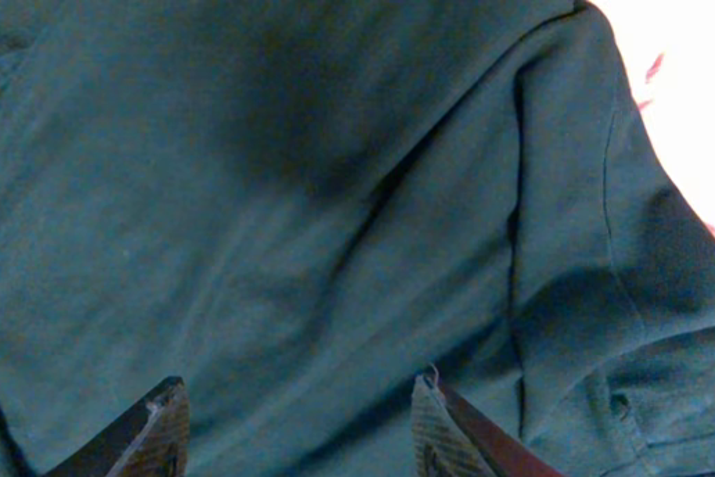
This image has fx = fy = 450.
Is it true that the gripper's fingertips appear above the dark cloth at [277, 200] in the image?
No.
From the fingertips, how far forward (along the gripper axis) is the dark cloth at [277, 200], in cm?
Something like 16.4 cm.
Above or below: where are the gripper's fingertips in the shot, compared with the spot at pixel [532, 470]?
The gripper's fingertips appear above the spot at pixel [532, 470] in the shot.
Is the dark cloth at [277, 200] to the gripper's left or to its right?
left
